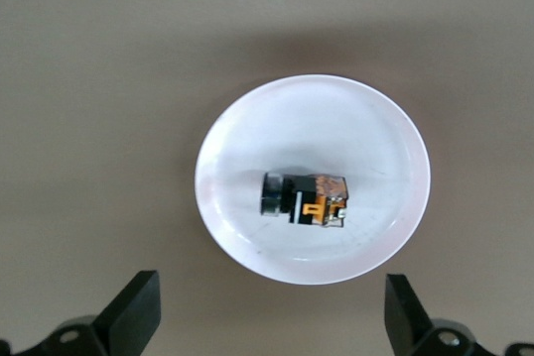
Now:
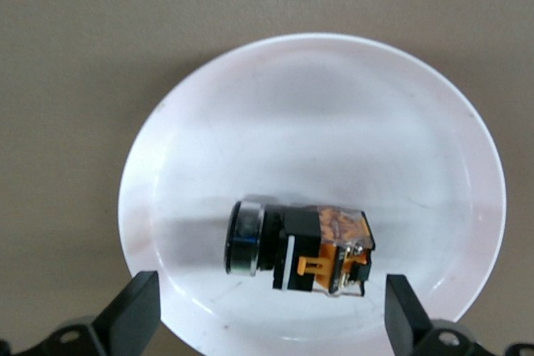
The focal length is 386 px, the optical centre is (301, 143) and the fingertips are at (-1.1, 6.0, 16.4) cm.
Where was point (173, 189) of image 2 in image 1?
[226, 165]
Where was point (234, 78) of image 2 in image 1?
[264, 98]
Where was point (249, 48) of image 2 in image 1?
[273, 83]
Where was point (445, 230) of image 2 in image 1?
[396, 189]
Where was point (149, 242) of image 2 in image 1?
[212, 199]
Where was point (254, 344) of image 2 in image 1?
[277, 263]
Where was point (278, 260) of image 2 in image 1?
[291, 206]
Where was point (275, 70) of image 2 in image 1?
[288, 93]
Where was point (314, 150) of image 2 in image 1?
[312, 139]
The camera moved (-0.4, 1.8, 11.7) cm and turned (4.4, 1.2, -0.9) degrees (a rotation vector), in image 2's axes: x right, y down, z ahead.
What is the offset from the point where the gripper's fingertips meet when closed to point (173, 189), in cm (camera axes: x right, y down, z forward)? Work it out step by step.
Match in image 1: (226, 165)
Lens distortion: small
Without the rotation = (226, 165) rotated by (-4.4, -1.2, 0.9) degrees = (216, 194)
Disparity in x = 216 - 173 = 43 px
Pixels from centre = 216 - 301 = -85 px
Depth = (focal length * move right - pixels from centre * move ahead) / disparity = (386 * (-0.4) - (-85) * 11.7) / 43 = (-154.4 - (-994.5)) / 43 = 840.1 / 43 = 19.5 cm
Right of the camera = (x - centre x) * depth / focal length = (173 - 301) * 19.5 / 386 = -6.5 cm
Down from the camera = (y - centre y) * depth / focal length = (189 - 143) * 19.5 / 386 = 2.3 cm
Offset = (right, down, depth) - fingertips = (-6.5, 2.3, 19.5) - (-1.1, 6.0, 16.4) = (-5.4, -3.7, 3.1) cm
Between the fingers? no
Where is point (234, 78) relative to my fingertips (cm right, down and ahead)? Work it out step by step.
Match in image 1: (264, 98)
Lens distortion: small
Without the rotation = (264, 98) rotated by (-4.4, -1.2, 0.9) degrees = (257, 127)
Disparity in y = 127 - 78 = 49 px
Pixels from centre = 127 - 143 = -16 px
Depth = (focal length * move down - pixels from centre * move ahead) / disparity = (386 * 1.8 - (-16) * 11.7) / 49 = (694.8 - (-187.2)) / 49 = 882 / 49 = 18.0 cm
Right of the camera = (x - centre x) * depth / focal length = (234 - 301) * 18.0 / 386 = -3.1 cm
Down from the camera = (y - centre y) * depth / focal length = (78 - 143) * 18.0 / 386 = -3.0 cm
Offset = (right, down, depth) - fingertips = (-3.1, -3.0, 18.0) - (-1.1, 6.0, 16.4) = (-2.0, -9.0, 1.6) cm
Between the fingers? no
